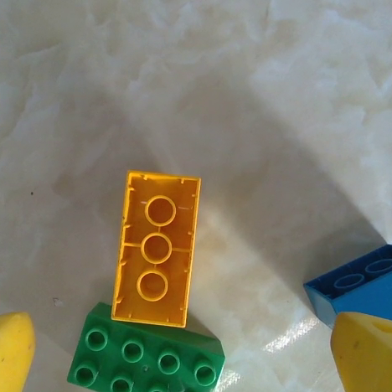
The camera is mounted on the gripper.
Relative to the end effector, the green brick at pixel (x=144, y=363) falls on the left.
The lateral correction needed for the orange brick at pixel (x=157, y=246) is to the left.
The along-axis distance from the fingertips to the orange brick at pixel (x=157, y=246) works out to 53 mm.
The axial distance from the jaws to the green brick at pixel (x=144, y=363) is 28 mm.
